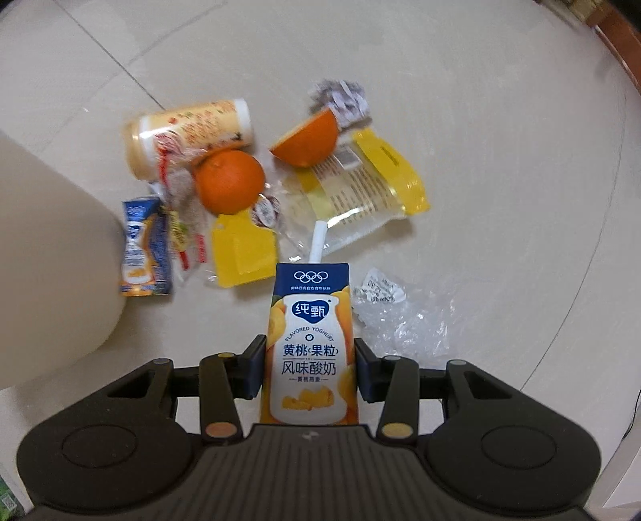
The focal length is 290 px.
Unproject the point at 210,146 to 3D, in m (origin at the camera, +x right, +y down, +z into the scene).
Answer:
(-0.108, -0.147, 0.282)

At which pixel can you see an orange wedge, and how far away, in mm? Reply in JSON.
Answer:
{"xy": [308, 140], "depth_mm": 274}

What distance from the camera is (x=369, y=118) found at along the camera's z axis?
1.126 feet

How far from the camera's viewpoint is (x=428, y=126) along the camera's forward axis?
0.350m

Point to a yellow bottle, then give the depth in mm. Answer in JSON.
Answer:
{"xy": [188, 132], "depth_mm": 266}

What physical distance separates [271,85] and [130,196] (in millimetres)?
244

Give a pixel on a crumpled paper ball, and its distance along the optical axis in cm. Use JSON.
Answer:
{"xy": [341, 98], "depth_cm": 30.7}

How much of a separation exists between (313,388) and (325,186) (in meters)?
0.215

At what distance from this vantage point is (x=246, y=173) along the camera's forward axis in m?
0.292

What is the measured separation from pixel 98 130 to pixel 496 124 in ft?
2.088

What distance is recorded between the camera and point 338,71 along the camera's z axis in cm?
35.0

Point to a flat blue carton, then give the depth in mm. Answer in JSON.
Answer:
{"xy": [142, 249], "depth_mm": 272}

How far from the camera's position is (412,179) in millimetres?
266

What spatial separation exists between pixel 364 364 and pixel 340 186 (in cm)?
20.7

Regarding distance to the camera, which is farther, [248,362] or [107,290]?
[107,290]

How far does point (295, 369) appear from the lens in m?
0.115

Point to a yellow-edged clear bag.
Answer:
(353,188)

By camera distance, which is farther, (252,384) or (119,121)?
(119,121)

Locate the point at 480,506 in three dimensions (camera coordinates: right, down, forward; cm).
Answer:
(2.9, 3.8, 3.3)

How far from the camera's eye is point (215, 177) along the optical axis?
11.16 inches

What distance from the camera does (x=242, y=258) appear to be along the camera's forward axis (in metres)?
0.270
